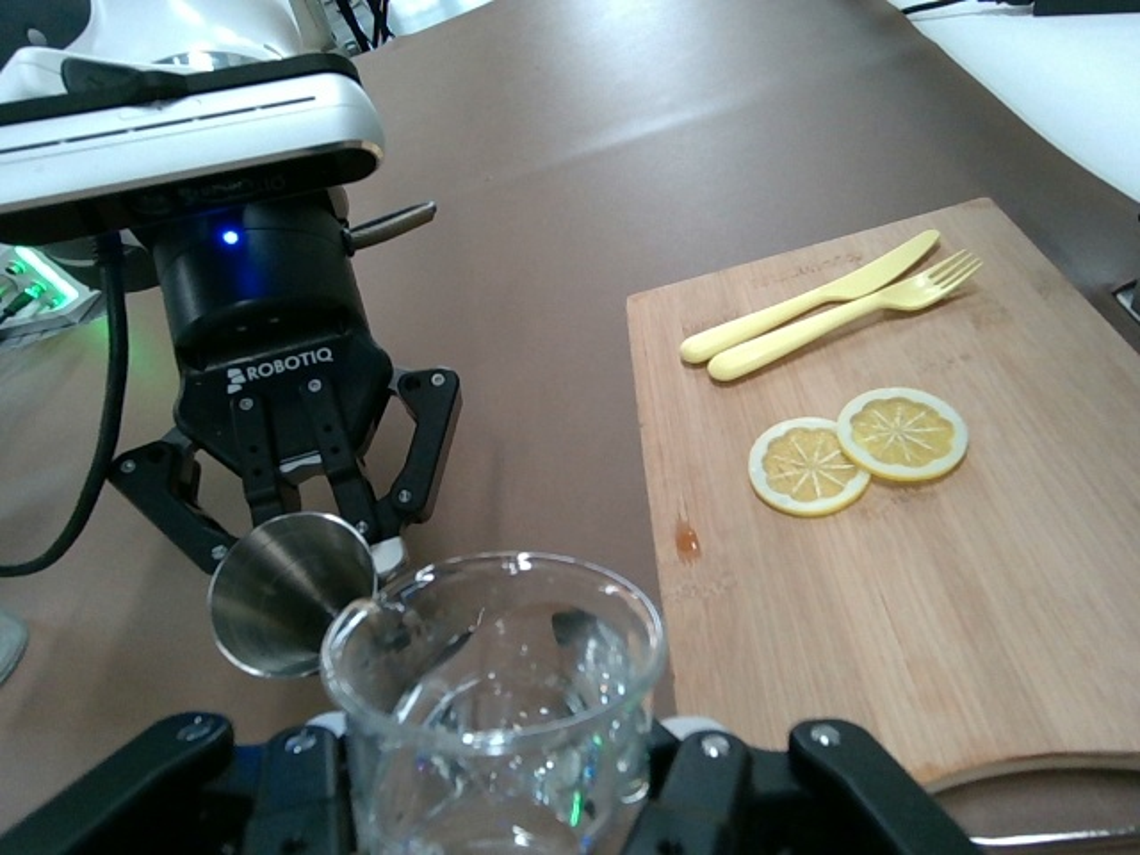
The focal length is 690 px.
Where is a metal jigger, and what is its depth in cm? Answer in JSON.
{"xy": [298, 569], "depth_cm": 24.5}
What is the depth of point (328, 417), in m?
0.273
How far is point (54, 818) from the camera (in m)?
0.086
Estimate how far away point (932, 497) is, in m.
0.307
